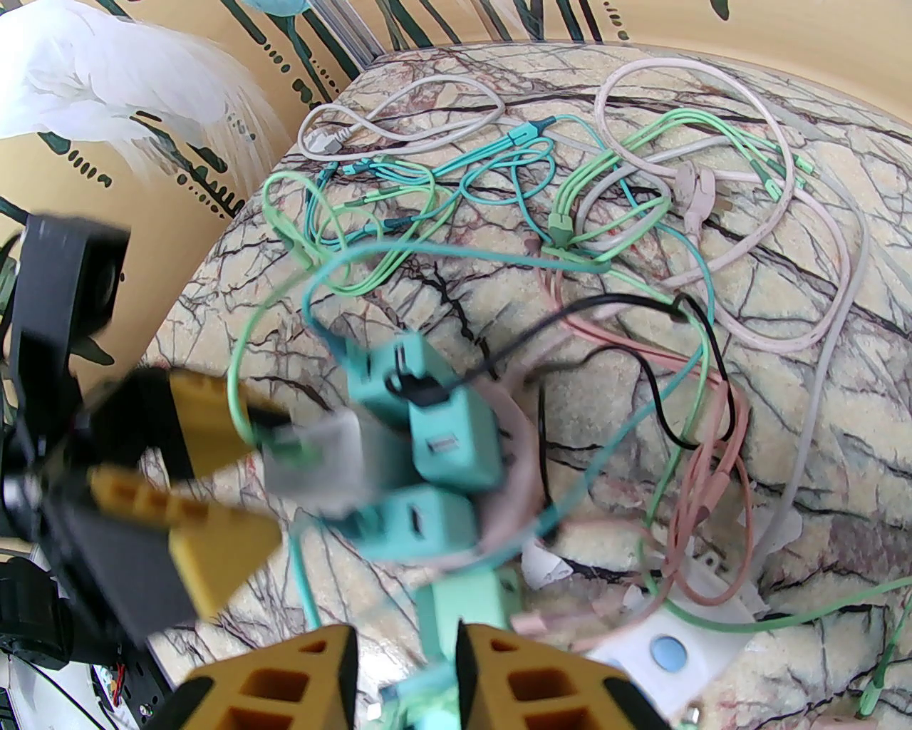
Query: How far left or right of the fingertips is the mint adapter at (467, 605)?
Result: right 22 mm
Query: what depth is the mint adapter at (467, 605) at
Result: 188 mm
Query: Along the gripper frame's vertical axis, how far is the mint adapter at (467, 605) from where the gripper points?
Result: down 92 mm
